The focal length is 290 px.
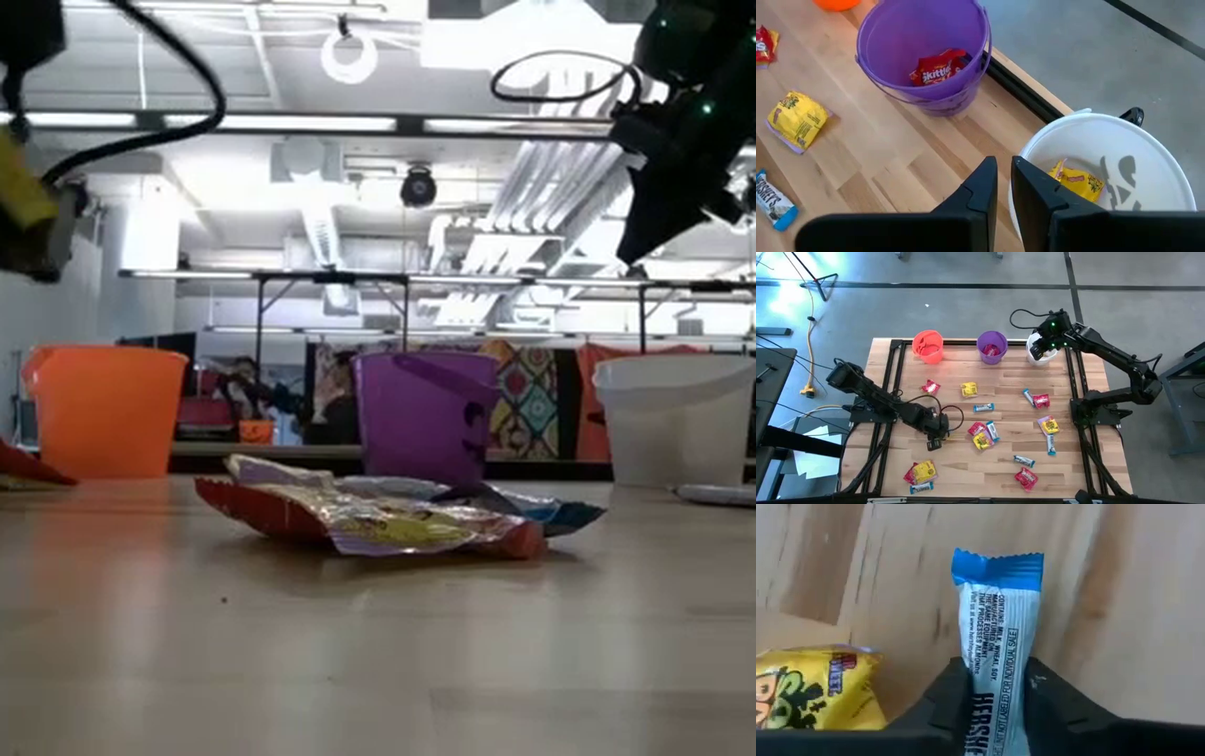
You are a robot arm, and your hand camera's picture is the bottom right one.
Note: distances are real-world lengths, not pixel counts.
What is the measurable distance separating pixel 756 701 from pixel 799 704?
0.02 meters

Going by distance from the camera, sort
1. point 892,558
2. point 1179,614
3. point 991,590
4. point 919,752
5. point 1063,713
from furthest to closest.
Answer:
point 1179,614, point 892,558, point 991,590, point 1063,713, point 919,752

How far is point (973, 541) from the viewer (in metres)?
0.11

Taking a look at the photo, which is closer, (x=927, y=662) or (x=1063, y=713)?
(x=1063, y=713)

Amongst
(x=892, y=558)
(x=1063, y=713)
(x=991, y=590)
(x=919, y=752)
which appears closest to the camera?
(x=919, y=752)

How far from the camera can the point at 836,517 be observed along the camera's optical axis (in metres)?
0.10

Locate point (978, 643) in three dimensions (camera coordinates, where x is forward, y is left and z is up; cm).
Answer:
(8.7, 0.1, -0.4)

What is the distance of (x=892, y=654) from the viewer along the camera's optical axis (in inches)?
4.42

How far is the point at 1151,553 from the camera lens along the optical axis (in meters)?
0.12

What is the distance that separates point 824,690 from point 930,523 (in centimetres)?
6.9

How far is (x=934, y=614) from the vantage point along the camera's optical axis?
0.369 feet

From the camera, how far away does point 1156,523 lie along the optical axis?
12.0cm

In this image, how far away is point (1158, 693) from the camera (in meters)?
0.13

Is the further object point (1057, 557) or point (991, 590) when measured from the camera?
point (1057, 557)

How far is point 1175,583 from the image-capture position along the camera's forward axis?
126 mm

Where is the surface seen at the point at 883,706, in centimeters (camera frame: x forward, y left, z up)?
(11.5, 3.9, -3.1)

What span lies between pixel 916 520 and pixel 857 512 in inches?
0.85

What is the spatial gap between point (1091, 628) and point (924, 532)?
0.257 ft

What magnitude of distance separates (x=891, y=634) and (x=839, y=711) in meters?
0.03

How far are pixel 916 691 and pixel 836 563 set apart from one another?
0.191 feet

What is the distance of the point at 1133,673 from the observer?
0.13 metres

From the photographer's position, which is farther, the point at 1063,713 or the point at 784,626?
the point at 784,626

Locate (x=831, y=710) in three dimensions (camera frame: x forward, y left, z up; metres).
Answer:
(0.086, 0.046, -0.024)
